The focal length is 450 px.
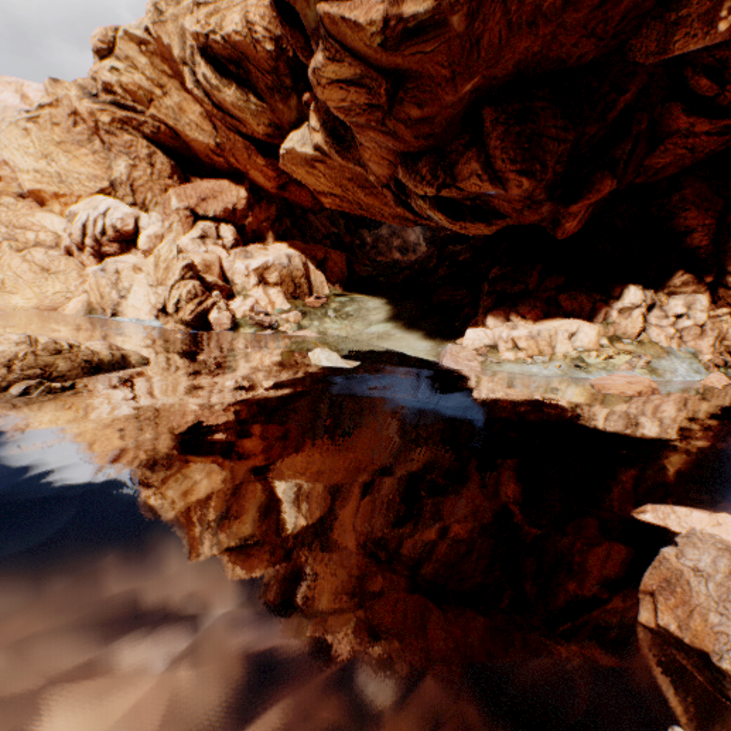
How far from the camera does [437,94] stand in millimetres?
26729

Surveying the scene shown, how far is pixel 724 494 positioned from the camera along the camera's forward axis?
1574 centimetres

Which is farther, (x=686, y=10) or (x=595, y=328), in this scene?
(x=595, y=328)

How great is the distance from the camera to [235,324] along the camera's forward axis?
4715 centimetres

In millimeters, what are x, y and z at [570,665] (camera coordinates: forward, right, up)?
(8246, 3876, -5680)

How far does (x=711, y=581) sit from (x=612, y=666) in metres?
2.54

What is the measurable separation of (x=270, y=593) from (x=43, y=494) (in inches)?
335

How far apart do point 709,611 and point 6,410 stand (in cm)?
2555

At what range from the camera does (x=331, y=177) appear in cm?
4564

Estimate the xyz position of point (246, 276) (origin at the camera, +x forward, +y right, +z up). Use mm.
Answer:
(51058, -13247, 9780)

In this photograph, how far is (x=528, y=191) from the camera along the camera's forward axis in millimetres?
31825

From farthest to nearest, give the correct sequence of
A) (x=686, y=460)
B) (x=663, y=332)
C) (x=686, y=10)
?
(x=663, y=332), (x=686, y=10), (x=686, y=460)

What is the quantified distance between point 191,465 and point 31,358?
1486 cm

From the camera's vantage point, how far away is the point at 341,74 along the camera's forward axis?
2706 centimetres

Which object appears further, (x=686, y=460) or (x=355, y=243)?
(x=355, y=243)

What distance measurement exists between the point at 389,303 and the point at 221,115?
25666mm

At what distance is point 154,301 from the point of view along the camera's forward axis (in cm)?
4564

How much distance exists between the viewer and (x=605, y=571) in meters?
11.1

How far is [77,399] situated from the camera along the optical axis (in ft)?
73.2

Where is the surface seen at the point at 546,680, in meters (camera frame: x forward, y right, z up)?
(7.90, 3.28, -5.73)

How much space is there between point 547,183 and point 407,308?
829 inches

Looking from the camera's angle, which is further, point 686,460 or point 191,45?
point 191,45

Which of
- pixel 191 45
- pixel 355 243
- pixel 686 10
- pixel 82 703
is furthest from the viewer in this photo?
pixel 355 243
